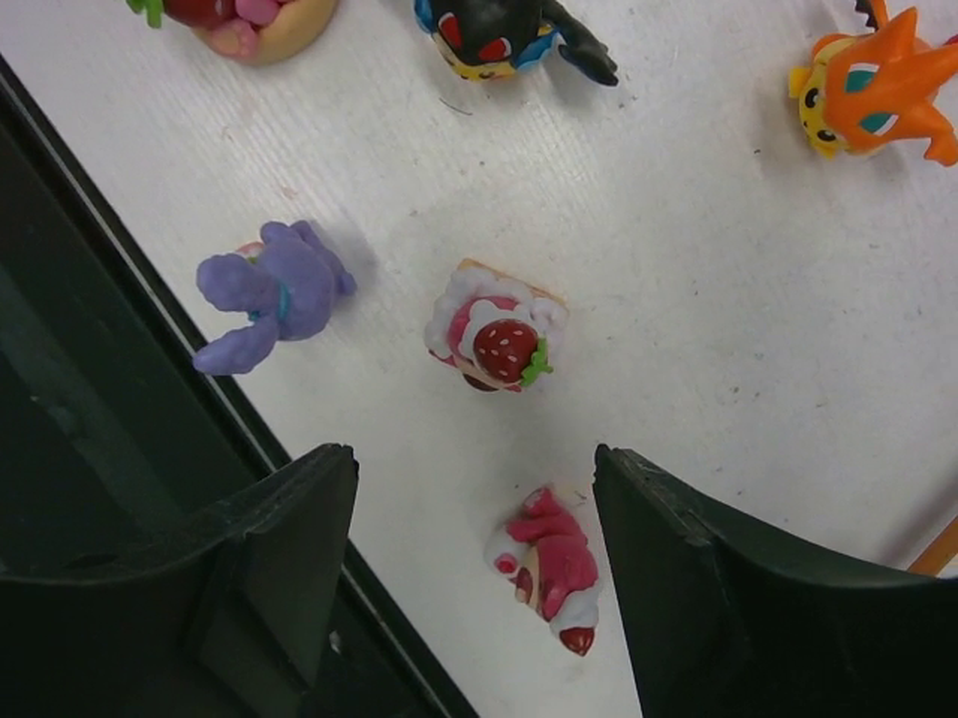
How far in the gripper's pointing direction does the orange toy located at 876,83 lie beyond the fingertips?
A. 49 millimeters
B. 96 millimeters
B
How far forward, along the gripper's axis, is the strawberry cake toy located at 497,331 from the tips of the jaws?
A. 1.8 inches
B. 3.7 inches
A
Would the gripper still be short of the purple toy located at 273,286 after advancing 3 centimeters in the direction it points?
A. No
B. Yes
B
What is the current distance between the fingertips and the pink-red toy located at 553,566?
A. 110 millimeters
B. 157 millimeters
A
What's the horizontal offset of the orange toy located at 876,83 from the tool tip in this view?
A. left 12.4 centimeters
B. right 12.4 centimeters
B
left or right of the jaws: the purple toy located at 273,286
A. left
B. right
A
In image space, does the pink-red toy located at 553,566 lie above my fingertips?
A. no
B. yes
A
